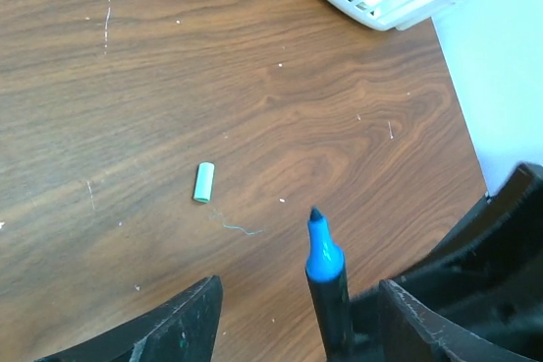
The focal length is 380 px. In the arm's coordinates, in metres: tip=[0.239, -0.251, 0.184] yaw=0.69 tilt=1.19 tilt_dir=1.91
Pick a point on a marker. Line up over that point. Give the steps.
Marker: at (331, 304)
Where the gripper would land: (150, 295)
Gap right in the image ≈ 0.021 m
Gap up in the image ≈ -0.007 m
Image right, in the arm's axes = (cos(yaw), sin(yaw)) = (cos(0.69), sin(0.69)) = (0.771, 0.637)
Image up, in the arm's axes = (-sin(yaw), cos(yaw)) = (-0.637, 0.771)
Move = gap right · image right + gap up · image up = 0.021 · (0.771, 0.637) + (-0.007) · (-0.637, 0.771) = (0.021, 0.008) m
New position = tip + move = (0.239, -0.251) + (0.021, 0.008) = (0.260, -0.243) m
Length of the move = √(0.021² + 0.008²) = 0.022 m
Lined up already (within 0.02 m)? 0.022 ≥ 0.02, so no
